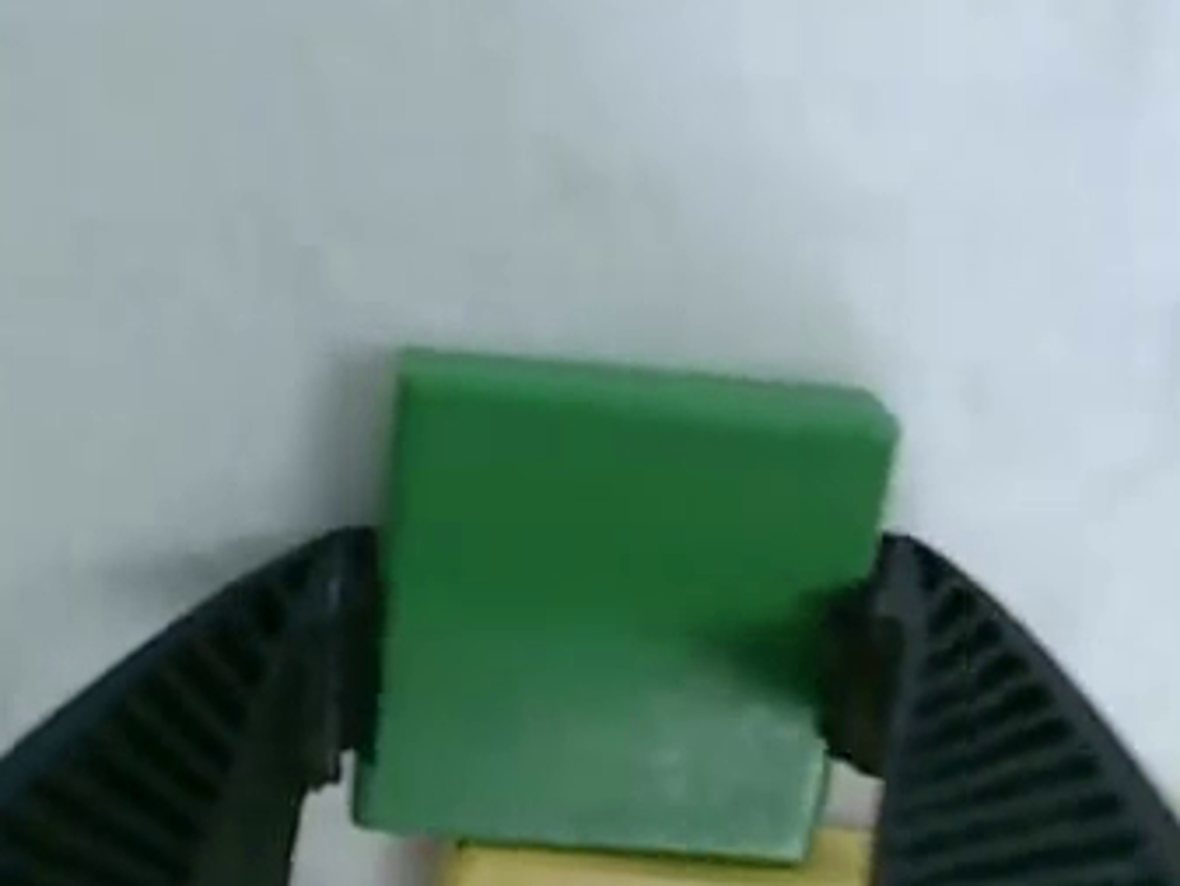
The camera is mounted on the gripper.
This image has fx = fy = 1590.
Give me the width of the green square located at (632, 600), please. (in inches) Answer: around 1.3 in
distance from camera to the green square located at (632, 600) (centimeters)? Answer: around 12.6 cm
